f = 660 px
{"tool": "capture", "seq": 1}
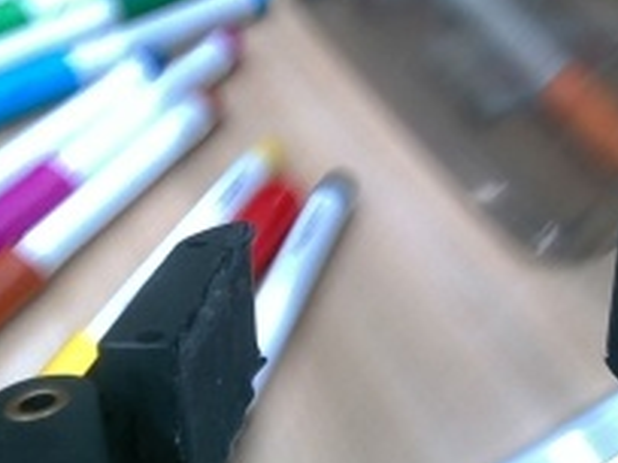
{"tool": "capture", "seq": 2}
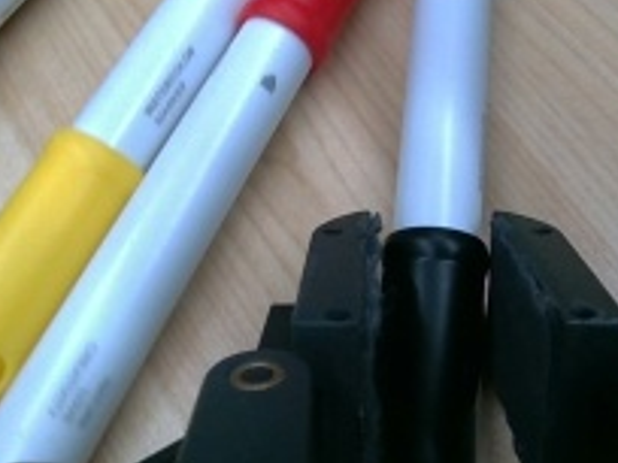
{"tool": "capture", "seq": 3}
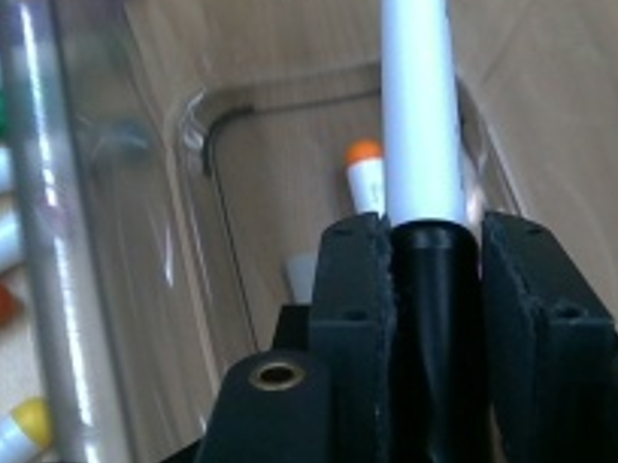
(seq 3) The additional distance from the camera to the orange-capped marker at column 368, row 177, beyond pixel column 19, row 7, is 12 centimetres.
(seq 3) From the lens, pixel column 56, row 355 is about 10 centimetres away.
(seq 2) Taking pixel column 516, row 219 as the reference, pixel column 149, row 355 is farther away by 3 centimetres.
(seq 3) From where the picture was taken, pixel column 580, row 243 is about 25 centimetres away.
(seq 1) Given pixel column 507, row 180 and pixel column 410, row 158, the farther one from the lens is pixel column 410, row 158.
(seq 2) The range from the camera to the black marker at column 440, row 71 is 10 centimetres.
